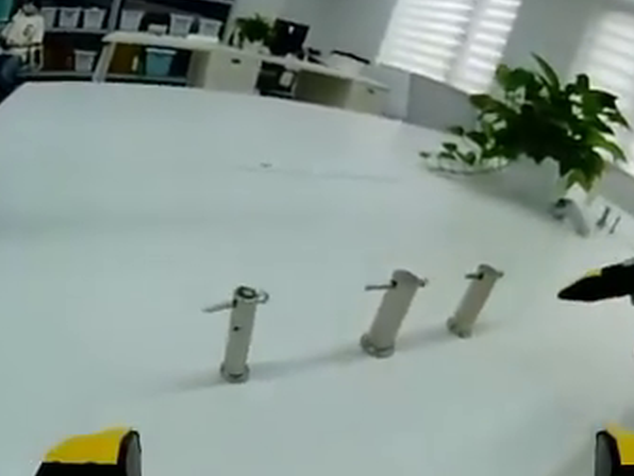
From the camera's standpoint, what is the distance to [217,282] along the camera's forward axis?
1.029 ft

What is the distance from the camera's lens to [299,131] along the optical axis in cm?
83.1

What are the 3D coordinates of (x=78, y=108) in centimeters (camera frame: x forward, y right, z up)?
(64.1, -46.3, 25.1)

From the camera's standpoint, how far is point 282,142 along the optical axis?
72.0cm

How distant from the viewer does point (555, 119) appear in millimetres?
734

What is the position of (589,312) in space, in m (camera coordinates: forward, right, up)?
(0.443, 0.368, -0.098)

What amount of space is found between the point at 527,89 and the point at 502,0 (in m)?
2.615

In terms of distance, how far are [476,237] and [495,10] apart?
3.153 metres

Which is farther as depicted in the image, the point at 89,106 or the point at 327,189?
the point at 89,106

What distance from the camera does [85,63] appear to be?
396.0cm

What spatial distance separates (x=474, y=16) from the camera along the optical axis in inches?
115.35

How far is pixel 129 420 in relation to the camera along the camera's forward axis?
0.184 metres

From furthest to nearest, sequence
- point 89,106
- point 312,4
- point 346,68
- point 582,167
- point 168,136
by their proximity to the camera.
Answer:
point 312,4 > point 346,68 > point 582,167 > point 89,106 > point 168,136

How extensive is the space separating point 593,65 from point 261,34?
256.3cm

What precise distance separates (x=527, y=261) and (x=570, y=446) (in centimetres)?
35.3

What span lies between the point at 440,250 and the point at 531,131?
0.539m

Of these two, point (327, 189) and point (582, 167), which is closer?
point (327, 189)

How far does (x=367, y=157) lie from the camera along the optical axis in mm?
781

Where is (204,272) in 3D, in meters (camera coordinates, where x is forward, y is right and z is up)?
(0.320, -0.093, -0.028)

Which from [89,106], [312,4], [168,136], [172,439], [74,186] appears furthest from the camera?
[312,4]

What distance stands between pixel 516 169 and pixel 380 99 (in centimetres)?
257.6

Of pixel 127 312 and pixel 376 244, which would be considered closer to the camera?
pixel 127 312

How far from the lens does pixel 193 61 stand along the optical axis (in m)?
3.263
